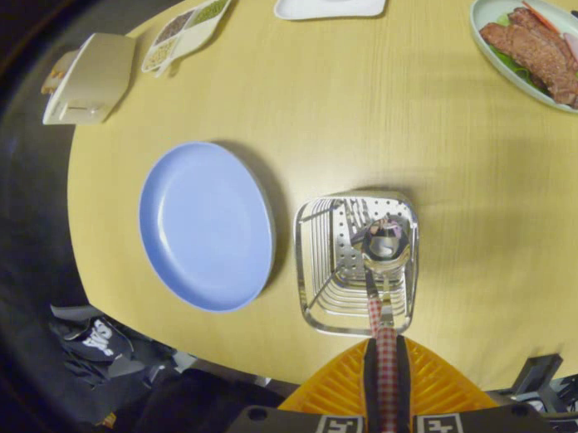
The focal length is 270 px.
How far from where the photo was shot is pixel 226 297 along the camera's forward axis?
0.318 meters

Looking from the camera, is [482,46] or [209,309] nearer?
[482,46]

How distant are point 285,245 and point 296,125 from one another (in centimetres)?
14.6

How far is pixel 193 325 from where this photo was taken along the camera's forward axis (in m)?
0.376

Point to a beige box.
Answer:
(88, 78)

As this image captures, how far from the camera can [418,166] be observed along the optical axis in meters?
0.238

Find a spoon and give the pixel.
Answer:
(384, 246)

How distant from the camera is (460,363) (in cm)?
24.1

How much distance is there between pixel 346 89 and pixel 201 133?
184 mm

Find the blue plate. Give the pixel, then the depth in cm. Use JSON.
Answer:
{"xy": [205, 224], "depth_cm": 32.9}

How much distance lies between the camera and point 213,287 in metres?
0.334

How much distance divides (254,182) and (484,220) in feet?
0.764

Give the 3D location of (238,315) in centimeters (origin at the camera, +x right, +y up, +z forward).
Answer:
(-7.5, -14.4, 33.7)

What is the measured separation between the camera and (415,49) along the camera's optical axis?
0.218m

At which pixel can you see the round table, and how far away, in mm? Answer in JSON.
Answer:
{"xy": [483, 201], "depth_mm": 216}

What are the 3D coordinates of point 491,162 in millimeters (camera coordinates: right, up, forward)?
(191, 68, 208)

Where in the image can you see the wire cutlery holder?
(317, 275)

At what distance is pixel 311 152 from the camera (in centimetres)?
27.6

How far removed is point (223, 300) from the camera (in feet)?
1.035

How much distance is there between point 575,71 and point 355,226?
0.310m

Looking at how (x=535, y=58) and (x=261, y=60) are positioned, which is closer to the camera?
(x=535, y=58)

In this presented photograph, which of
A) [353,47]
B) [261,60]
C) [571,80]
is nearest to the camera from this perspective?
[571,80]
